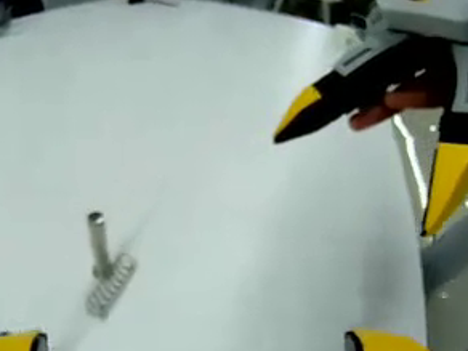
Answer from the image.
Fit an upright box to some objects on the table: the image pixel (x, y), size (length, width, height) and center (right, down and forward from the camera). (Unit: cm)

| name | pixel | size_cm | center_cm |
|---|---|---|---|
| metal cylinder | [103, 268] | [1.1, 1.1, 5.6] | [-8.9, 5.2, 21.6] |

